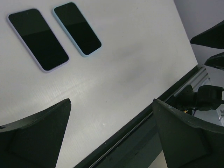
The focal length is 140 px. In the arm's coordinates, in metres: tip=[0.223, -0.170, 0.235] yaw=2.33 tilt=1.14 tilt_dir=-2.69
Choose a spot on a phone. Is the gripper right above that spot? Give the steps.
Phone: pixel (37, 39)
Going straight down, the gripper lands at: (62, 106)
Gap right in the image: about -0.068 m
Gap up in the image: about 0.152 m
Image right, in the arm's axes = (cos(yaw), sin(yaw)) = (cos(2.33), sin(2.33)) = (-0.688, 0.725)
Image up, in the arm's axes = (-sin(yaw), cos(yaw)) = (-0.725, -0.688)
Move = gap right * image right + gap up * image up = -0.068 * (-0.688, 0.725) + 0.152 * (-0.725, -0.688) = (-0.063, -0.154) m
New position = tip + move = (0.223, -0.170) + (-0.063, -0.154) = (0.160, -0.324) m
Length of the move = sqrt((-0.063)^2 + (-0.154)^2) = 0.166 m
Lined up (within 0.02 m)? 0.166 >= 0.02, so no
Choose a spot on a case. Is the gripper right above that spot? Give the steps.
Case: pixel (77, 28)
Going straight down, the gripper lands at: (62, 106)
Gap right in the image: about 0.026 m
Gap up in the image: about 0.211 m
Image right, in the arm's axes = (cos(yaw), sin(yaw)) = (cos(2.33), sin(2.33)) = (-0.688, 0.725)
Image up, in the arm's axes = (-sin(yaw), cos(yaw)) = (-0.725, -0.688)
Move = gap right * image right + gap up * image up = 0.026 * (-0.688, 0.725) + 0.211 * (-0.725, -0.688) = (-0.171, -0.126) m
New position = tip + move = (0.223, -0.170) + (-0.171, -0.126) = (0.052, -0.296) m
Length of the move = sqrt((-0.171)^2 + (-0.126)^2) = 0.212 m
Lined up (within 0.02 m)? 0.212 >= 0.02, so no
